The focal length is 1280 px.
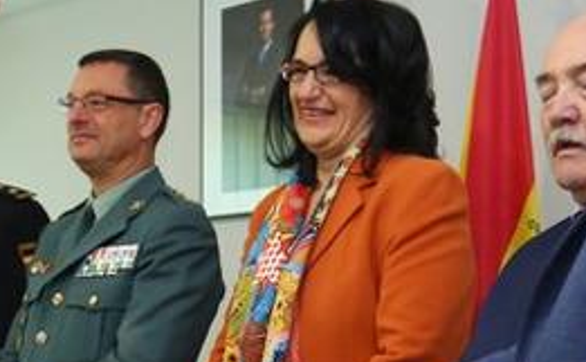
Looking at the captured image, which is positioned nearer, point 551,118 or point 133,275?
point 551,118

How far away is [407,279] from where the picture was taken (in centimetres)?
219

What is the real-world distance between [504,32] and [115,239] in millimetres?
992

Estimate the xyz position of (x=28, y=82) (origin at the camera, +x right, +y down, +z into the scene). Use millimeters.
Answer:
(-1071, -400, 5188)

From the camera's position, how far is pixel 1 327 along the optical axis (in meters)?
3.51

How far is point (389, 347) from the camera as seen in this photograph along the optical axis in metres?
2.14

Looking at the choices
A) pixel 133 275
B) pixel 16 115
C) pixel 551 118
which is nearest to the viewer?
pixel 551 118

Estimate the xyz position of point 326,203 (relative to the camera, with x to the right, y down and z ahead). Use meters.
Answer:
(0.06, 0.04, 2.41)

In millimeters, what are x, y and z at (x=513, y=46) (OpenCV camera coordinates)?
(498, -305, 2866)

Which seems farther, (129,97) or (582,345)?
(129,97)

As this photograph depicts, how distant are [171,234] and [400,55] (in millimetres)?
684

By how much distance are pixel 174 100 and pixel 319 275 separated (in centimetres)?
211

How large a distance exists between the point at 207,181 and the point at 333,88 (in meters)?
1.67

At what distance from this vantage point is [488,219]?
9.18ft

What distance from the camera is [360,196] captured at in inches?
92.1

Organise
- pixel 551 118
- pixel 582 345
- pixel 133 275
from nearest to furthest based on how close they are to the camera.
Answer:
1. pixel 582 345
2. pixel 551 118
3. pixel 133 275

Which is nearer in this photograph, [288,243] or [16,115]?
[288,243]

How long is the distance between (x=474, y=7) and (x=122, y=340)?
1.27 m

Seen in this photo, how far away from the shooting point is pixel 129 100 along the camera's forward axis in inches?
123

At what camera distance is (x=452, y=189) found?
90.3 inches

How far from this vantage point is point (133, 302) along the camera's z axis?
2740 mm

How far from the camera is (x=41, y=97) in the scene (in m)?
5.10

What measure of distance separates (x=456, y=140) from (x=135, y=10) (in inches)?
65.8
